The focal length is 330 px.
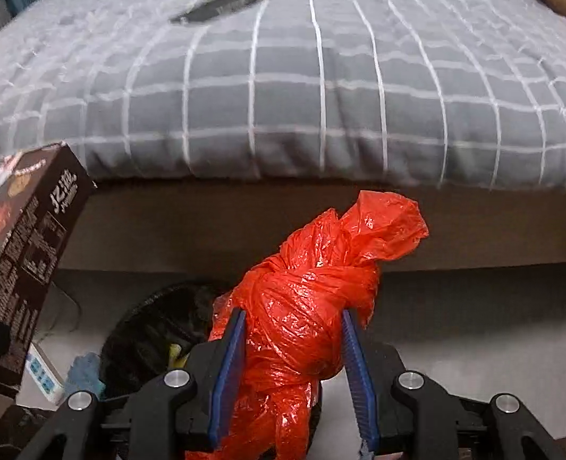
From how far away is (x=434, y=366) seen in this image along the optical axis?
1.807ft

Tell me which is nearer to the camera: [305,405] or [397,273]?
[305,405]

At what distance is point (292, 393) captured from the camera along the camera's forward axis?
0.349 feet

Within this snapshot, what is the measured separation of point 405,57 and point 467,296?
57.6 cm

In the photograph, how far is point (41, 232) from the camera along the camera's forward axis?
14.9cm

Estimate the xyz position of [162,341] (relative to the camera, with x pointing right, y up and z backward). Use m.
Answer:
(-0.180, -0.163, -0.443)

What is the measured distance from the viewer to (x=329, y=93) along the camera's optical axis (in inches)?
8.41

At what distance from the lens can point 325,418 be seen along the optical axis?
1.736ft

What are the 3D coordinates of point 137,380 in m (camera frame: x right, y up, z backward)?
(-0.210, -0.212, -0.399)

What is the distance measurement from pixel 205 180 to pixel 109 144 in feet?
0.293

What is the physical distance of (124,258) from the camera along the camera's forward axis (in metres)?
0.399

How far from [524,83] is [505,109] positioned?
57mm

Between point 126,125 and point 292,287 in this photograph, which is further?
point 126,125

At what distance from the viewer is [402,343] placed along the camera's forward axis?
58.3 cm

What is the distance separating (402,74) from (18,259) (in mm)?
279

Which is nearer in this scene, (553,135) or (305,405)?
(305,405)

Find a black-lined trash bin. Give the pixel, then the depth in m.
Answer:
(152,333), 0.420 m

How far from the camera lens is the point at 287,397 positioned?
0.105 meters
